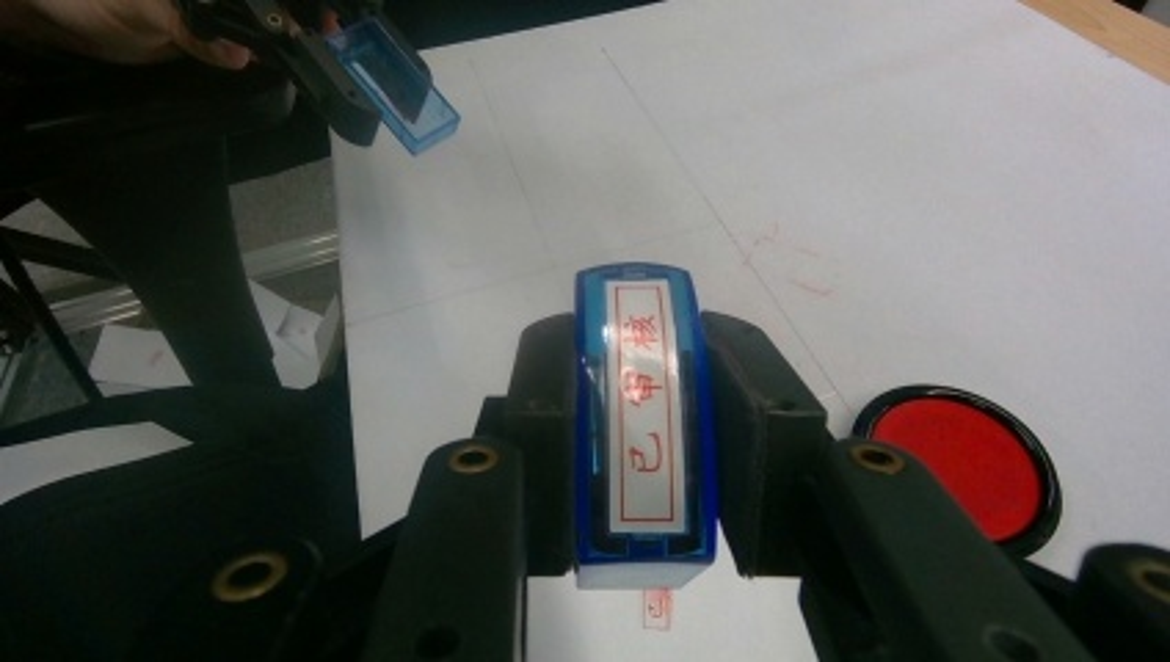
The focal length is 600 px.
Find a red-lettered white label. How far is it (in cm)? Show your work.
Pixel: (647, 462)
Endpoints: (640, 283), (648, 531)
Span in pixels = √((648 − 640)² + (531 − 283)²) = 248 px
Actual span ≈ 3.8 cm
Depth = focal length × actual span ÷ span in pixels = 600 × 3.8 ÷ 248 = 9.2 cm
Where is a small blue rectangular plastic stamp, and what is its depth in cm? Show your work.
Pixel: (644, 384)
Endpoints: (647, 266), (647, 586)
Span in pixels = 586 − 266 = 320 px
Actual span ≈ 5.1 cm
Depth = focal length × actual span ÷ span in pixels = 600 × 5.1 ÷ 320 = 9.6 cm
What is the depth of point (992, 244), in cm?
29.3
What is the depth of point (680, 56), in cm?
41.6
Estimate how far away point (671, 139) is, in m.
0.362
